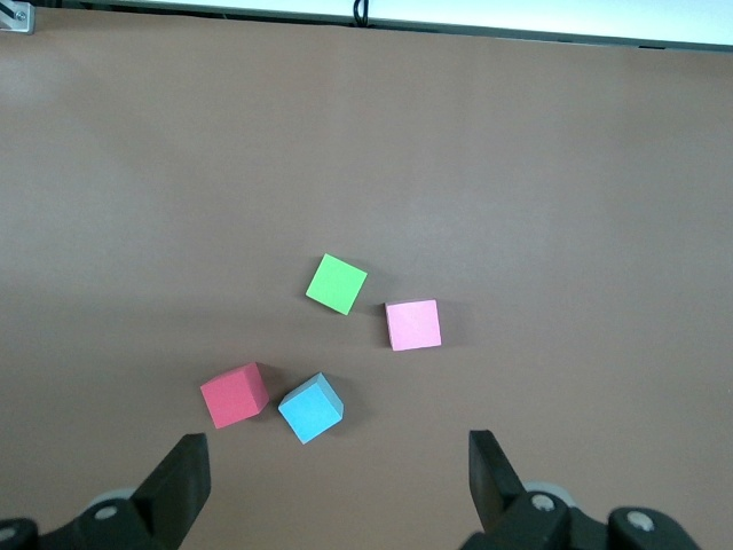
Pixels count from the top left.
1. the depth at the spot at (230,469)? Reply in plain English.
62.8 cm from the camera.
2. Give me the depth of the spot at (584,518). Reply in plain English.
The depth is 10.7 cm.
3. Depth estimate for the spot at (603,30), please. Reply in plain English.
61.2 cm.
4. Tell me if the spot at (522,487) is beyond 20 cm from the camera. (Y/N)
N
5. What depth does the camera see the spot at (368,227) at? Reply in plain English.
Approximately 62.3 cm.
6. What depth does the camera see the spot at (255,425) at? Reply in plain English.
Somewhere near 62.8 cm.
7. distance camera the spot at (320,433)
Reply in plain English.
Approximately 62.7 cm.
